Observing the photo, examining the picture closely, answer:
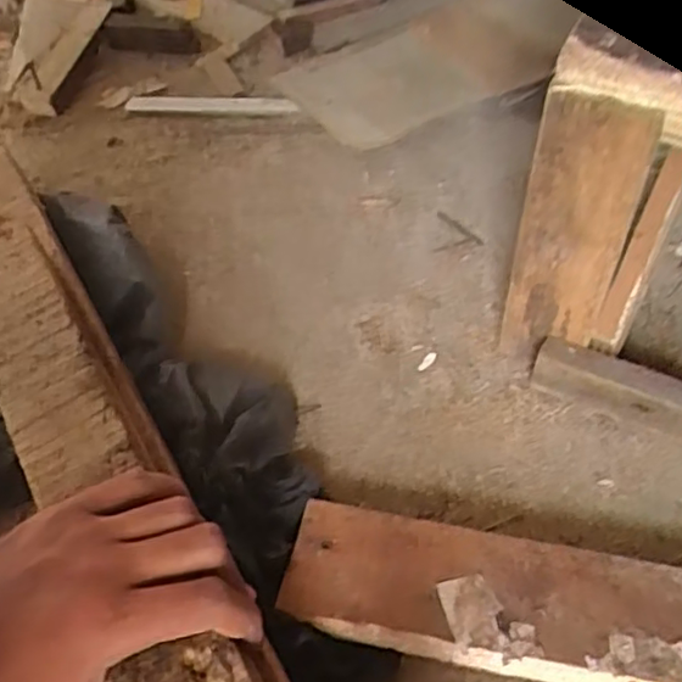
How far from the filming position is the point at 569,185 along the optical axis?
0.38m

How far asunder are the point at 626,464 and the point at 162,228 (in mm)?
367

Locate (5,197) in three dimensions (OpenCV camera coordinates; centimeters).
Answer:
(-23.3, -9.9, 52.8)

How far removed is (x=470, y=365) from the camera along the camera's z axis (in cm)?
49.4

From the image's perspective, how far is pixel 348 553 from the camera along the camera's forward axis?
39.3 cm

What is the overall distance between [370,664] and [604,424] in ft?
0.67

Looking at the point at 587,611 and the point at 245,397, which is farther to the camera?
the point at 245,397

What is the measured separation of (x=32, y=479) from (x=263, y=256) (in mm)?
244

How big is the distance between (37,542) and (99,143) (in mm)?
421

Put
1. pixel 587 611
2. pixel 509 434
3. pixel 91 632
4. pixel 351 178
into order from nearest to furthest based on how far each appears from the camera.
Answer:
pixel 91 632, pixel 587 611, pixel 509 434, pixel 351 178

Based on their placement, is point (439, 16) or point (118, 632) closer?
point (118, 632)

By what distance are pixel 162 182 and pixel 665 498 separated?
0.44m

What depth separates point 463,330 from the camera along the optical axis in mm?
515

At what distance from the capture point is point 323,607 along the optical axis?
14.84 inches

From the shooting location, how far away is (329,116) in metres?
0.68

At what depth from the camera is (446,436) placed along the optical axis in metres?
0.46

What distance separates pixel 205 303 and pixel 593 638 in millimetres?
334

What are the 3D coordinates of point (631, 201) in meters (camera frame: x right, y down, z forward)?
(0.142, -0.068, 0.369)

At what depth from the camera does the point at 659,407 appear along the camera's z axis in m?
0.43

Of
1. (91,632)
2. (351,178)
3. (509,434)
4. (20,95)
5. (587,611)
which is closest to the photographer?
(91,632)

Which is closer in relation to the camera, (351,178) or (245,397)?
(245,397)

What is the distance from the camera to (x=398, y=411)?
1.557ft

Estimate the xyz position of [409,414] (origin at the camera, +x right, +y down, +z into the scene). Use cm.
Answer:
(4.3, 4.6, 47.4)
